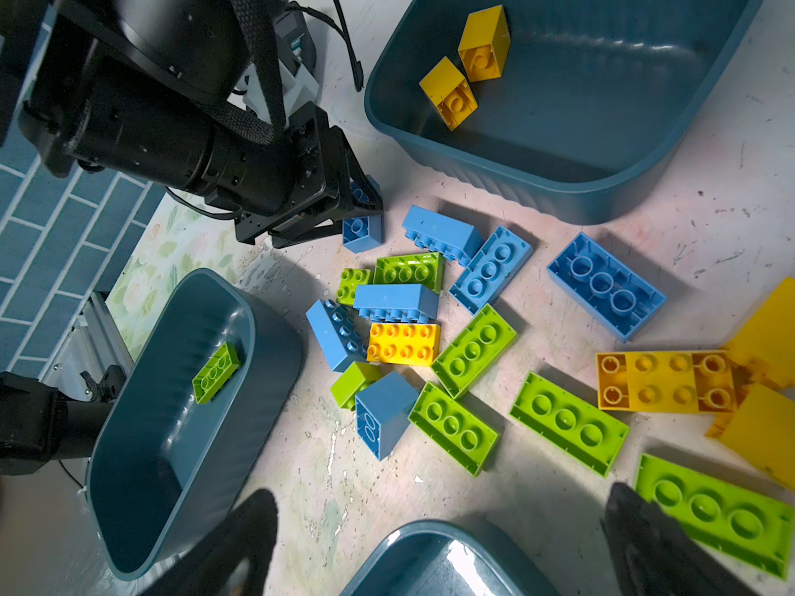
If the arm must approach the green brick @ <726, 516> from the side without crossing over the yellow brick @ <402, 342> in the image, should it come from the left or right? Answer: right
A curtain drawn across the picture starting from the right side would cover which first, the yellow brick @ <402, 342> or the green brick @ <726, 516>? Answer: the green brick
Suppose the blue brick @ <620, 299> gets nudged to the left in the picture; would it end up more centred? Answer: yes
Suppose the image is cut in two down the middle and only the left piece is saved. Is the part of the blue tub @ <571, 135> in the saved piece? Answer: no
